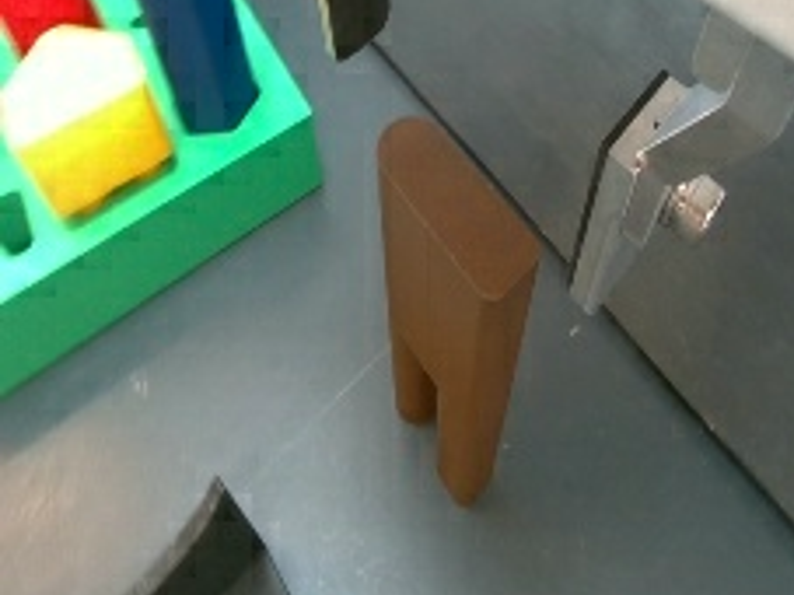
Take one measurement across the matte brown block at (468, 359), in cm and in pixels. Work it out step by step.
True size ≈ 14.6 cm
Endpoints: (453, 145), (478, 494)
Size in pixels = √((478 - 453)² + (494 - 145)²) = 350 px
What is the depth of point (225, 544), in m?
0.229
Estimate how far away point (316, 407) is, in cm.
30.2
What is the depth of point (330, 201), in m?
0.367
